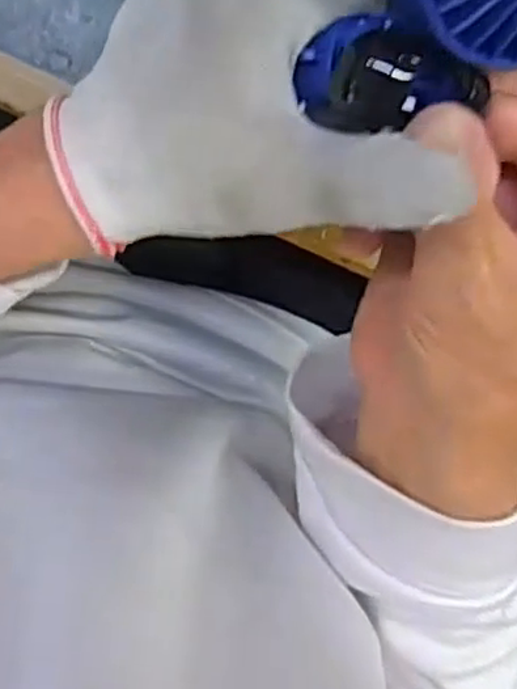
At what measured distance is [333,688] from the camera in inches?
11.46

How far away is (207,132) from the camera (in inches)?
8.39

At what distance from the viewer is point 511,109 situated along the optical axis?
21.9cm

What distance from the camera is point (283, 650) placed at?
0.287 metres

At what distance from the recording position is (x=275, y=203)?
22.1 cm

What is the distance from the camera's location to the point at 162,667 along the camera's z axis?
9.59 inches

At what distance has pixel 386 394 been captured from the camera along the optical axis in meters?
0.270

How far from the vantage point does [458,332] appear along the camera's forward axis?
0.228 meters

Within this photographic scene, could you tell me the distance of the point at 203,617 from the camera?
0.270 meters
